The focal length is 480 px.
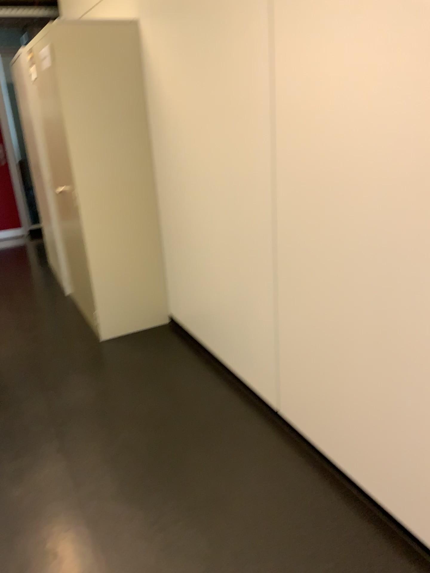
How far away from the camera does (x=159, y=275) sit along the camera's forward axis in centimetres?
329

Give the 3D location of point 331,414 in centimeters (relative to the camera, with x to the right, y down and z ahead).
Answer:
(46, 52, 187)

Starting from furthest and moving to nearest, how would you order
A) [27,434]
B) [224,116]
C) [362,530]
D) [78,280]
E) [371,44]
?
1. [78,280]
2. [27,434]
3. [224,116]
4. [362,530]
5. [371,44]

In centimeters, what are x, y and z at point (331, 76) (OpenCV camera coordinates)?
(36, -63, 147)

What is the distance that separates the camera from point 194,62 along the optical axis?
2268 millimetres

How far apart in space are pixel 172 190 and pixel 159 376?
1.09 meters

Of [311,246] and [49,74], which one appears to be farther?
[49,74]

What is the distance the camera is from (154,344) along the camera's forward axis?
3.10 meters

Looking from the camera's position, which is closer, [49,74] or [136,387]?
[136,387]

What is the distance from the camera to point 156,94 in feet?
9.03

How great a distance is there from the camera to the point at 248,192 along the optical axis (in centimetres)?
208

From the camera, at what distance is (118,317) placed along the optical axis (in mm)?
3221

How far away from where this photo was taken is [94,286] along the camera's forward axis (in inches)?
121

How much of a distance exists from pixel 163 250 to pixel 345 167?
72.8 inches

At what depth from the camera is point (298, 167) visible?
173 cm

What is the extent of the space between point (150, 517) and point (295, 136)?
4.89 ft

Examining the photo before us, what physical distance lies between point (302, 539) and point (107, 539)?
26.9 inches

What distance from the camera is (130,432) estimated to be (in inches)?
88.8

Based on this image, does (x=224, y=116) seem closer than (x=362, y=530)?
No

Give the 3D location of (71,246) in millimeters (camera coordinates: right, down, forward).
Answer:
(-1047, -250, 3508)

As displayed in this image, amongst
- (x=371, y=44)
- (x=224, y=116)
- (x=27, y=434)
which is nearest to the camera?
(x=371, y=44)

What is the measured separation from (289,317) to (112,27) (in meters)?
1.94

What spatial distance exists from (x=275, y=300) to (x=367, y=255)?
628mm
